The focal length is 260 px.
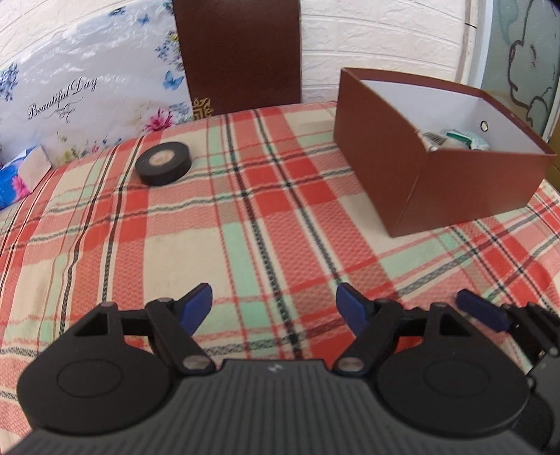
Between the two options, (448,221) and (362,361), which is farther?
(448,221)

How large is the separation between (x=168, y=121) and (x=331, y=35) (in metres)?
0.35

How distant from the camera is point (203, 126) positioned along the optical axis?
1.272ft

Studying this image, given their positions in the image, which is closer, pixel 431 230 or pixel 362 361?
pixel 362 361

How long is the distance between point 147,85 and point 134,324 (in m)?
0.42

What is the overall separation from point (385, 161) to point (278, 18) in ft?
1.07

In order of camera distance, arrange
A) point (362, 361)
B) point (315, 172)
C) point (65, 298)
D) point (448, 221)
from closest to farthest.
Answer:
point (362, 361) < point (65, 298) < point (448, 221) < point (315, 172)

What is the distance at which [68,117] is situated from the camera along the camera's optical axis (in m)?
0.33

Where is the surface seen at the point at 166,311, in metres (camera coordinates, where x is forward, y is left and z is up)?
(0.086, 0.039, -0.031)

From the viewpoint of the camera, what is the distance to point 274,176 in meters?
0.30

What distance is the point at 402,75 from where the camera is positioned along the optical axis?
27.3 cm

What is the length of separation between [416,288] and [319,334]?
9.1cm

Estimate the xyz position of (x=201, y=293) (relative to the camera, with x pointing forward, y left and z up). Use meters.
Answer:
(0.127, 0.037, -0.034)

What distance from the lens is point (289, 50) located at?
1.253ft

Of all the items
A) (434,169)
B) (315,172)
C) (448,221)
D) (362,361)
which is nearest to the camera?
(362,361)

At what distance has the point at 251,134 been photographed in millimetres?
358

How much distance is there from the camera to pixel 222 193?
281 mm

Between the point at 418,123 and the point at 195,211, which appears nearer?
the point at 195,211

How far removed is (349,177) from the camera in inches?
11.40

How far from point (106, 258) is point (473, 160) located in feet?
1.12

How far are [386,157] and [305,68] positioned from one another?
1.077ft

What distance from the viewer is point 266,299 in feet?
0.63

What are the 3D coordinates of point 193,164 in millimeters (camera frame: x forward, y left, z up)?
(322, 103, 79)
